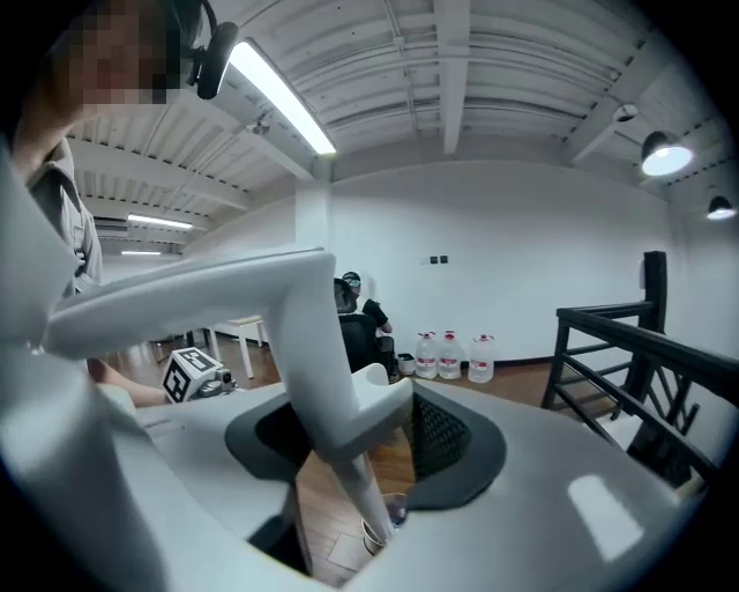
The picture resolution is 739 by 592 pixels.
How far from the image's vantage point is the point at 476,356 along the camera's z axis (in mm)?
1678

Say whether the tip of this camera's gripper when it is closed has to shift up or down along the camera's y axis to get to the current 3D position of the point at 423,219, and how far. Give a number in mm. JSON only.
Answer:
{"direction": "up", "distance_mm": 971}

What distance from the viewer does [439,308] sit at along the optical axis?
6.787 feet

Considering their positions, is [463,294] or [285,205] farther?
[285,205]

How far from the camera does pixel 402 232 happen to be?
2.11 meters

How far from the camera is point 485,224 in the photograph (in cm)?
176.3

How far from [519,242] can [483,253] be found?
19.30 inches

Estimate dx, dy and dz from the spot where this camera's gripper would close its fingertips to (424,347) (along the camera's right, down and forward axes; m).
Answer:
(0.710, 0.585, 1.830)

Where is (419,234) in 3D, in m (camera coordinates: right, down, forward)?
(0.686, -0.732, 2.048)

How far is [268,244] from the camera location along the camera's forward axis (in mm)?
2713

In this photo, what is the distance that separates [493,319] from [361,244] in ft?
6.39

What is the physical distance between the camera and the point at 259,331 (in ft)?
10.21

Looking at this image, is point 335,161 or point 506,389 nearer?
point 506,389

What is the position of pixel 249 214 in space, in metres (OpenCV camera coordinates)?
(-2.187, -1.505, 2.825)

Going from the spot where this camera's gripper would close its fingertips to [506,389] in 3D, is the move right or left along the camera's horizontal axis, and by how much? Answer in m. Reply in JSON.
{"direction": "right", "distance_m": 1.490}

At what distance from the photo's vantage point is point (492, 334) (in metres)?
1.86

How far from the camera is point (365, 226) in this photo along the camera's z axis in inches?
88.65

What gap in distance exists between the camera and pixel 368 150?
206.7 centimetres

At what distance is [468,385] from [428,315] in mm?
945

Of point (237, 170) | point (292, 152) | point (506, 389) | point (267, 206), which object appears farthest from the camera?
point (267, 206)

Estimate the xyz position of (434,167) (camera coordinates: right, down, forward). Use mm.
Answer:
(895, -1604, 1849)

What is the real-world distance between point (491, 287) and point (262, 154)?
3497 millimetres

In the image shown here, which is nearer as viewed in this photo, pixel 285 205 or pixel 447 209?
pixel 447 209

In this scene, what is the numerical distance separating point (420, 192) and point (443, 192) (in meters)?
0.29

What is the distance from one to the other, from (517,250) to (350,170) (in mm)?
2447

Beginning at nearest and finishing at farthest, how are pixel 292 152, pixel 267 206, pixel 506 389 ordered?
pixel 506 389 < pixel 292 152 < pixel 267 206

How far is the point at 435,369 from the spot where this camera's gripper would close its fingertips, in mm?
2161
